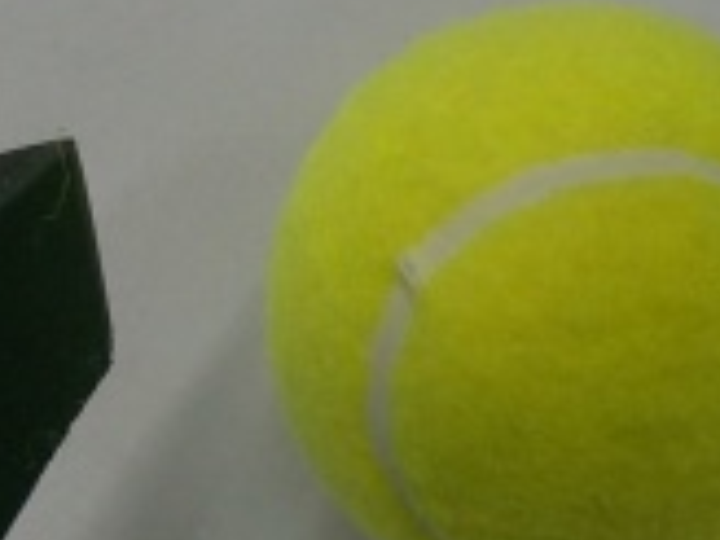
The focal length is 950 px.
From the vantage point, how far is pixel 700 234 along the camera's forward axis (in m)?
0.076

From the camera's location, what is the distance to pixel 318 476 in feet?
0.440

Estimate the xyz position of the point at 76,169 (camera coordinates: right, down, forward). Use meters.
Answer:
(-0.025, -0.009, 0.091)

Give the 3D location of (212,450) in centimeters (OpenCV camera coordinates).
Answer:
(-2.0, 2.5, 13.5)

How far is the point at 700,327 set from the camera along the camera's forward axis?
7.5 centimetres

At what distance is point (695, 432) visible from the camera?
0.076 meters

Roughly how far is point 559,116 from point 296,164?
0.226 ft

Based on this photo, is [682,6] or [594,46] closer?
[594,46]

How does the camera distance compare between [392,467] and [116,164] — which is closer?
[392,467]

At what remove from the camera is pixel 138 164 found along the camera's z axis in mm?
145

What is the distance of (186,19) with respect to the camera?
0.150 meters

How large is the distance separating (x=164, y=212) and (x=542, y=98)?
0.248 ft

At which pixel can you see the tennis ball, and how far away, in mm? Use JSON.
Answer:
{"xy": [572, 305], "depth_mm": 75}

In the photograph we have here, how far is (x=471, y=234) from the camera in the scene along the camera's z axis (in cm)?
7.8

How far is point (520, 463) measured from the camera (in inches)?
3.07

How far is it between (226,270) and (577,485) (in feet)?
0.248

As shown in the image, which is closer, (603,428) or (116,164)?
(603,428)
